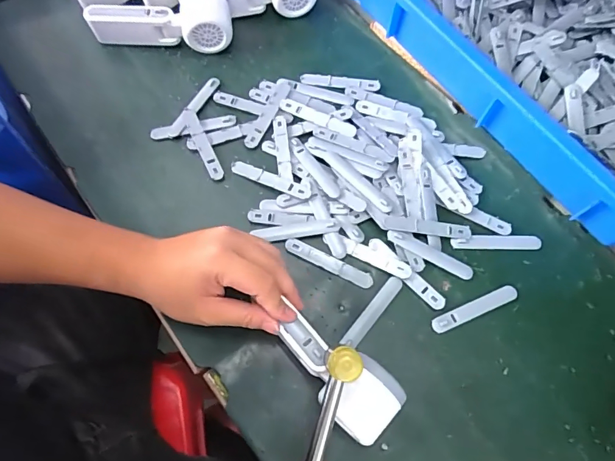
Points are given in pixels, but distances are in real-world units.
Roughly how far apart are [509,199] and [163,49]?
1.471 feet

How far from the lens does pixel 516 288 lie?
0.446m

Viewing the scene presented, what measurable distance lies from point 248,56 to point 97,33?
18.3 centimetres

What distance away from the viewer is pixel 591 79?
1.516 feet

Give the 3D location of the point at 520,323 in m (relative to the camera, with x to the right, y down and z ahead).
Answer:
(0.212, 0.093, 0.434)

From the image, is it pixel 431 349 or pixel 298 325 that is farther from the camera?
pixel 431 349

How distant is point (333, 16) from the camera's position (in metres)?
0.570

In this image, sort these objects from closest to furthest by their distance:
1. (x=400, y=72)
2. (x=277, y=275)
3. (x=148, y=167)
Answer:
(x=277, y=275)
(x=148, y=167)
(x=400, y=72)

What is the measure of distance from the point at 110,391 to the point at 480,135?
491 mm

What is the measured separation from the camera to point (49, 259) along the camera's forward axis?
348 millimetres

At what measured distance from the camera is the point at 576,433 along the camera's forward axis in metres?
0.397

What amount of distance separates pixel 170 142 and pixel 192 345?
0.229 m

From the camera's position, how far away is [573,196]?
0.431 m

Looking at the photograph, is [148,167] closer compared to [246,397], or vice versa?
[246,397]

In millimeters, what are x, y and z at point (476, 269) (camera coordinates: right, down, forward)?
(176, 40, 453)

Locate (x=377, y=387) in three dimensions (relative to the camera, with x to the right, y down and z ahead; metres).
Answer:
(0.058, 0.129, 0.357)

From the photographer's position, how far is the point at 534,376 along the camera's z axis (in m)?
0.416

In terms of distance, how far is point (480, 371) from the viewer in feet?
1.358

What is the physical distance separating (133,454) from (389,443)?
0.801 ft

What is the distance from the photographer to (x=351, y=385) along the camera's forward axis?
1.151 ft

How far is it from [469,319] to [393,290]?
0.080 m

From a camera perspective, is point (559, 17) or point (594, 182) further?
point (559, 17)

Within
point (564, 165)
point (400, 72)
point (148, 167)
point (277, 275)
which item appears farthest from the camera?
point (400, 72)
